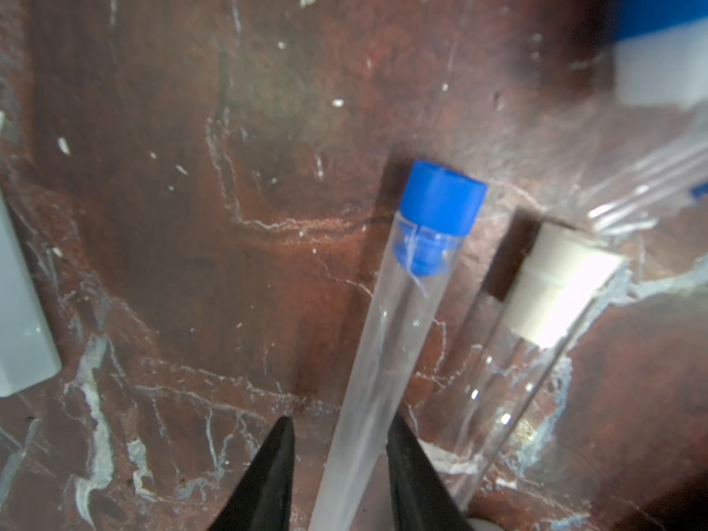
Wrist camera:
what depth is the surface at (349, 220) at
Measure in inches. 2.9 in
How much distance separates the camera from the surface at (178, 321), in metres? 0.090 m
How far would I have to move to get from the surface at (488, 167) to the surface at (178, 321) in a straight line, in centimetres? 9.5 cm
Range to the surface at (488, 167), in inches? 2.6 in
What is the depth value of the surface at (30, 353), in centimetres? 9.3 cm
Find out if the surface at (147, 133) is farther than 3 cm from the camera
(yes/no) Yes
